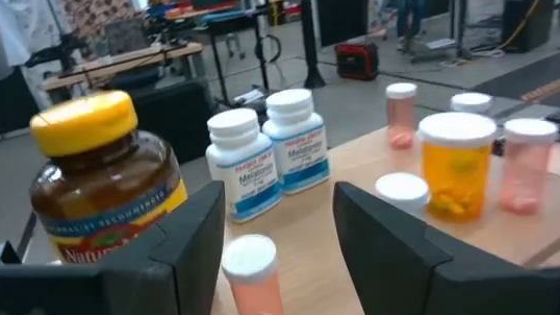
Would you mind estimating how wide the small white bottle at pixel (294, 127) is? Tell me briefly. Just about 1.9 inches.
What's the biggest dimension of the small white bottle at pixel (294, 127)? Tell me briefly. Best guess, 3.5 inches.
Report the depth value at the amber jar. Tell me briefly. Close to 5.9 inches.
What is the Euclidean distance between the amber jar at pixel (108, 185) and the small white bottle at pixel (294, 127)? Tell me briefly. Around 6.7 inches, point to point.
Quick one: depth of the small pink medicine bottle at pixel (250, 252)? Tell me briefly. Roughly 5.8 inches.
